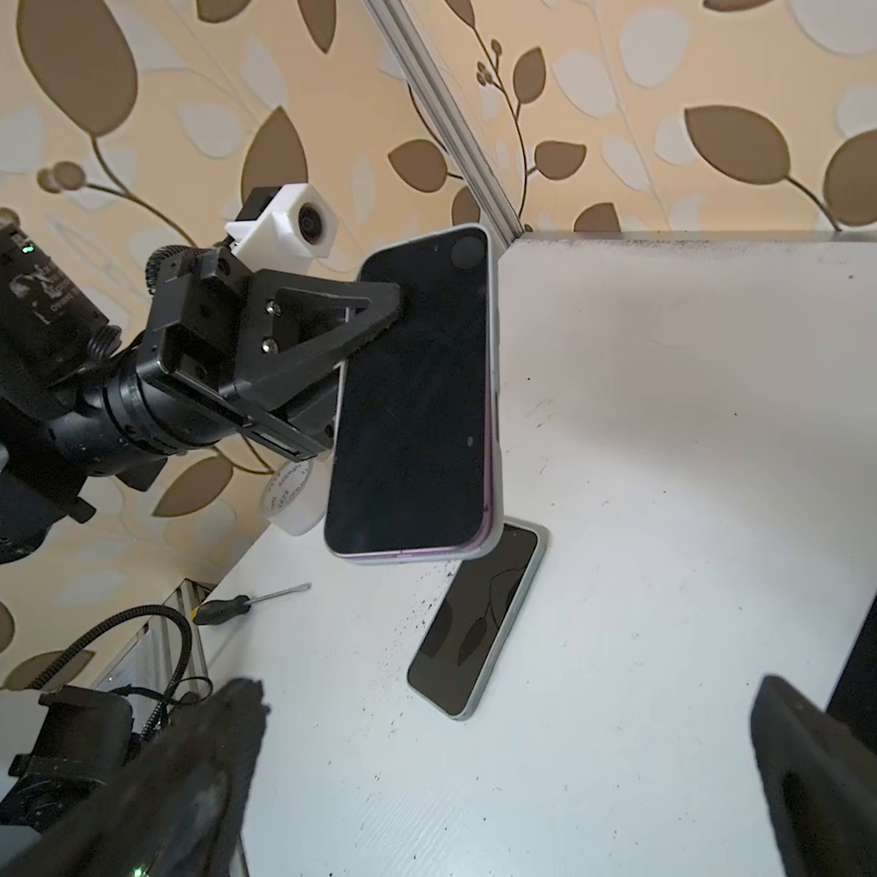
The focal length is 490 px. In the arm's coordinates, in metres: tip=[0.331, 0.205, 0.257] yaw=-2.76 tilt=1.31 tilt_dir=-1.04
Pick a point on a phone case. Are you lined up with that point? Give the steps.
Phone case: pixel (484, 540)
Going straight down, the gripper lands at: (742, 867)
Offset right in the image ≈ -0.031 m
Offset up in the image ≈ 0.072 m
Image right, in the arm's axes = (cos(yaw), sin(yaw)) = (cos(-2.76), sin(-2.76)) = (-0.928, -0.372)
Image up, in the arm's axes = (-sin(yaw), cos(yaw)) = (0.372, -0.928)
Move = offset right × image right + offset up × image up = -0.031 × (-0.928, -0.372) + 0.072 × (0.372, -0.928) = (0.056, -0.055) m
Target = tip + move = (0.331, 0.205) + (0.056, -0.055) = (0.387, 0.150) m
Length of the move = √(0.056² + (-0.055)²) = 0.078 m
Lined up (within 0.02 m)? 0.078 ≥ 0.02, so no
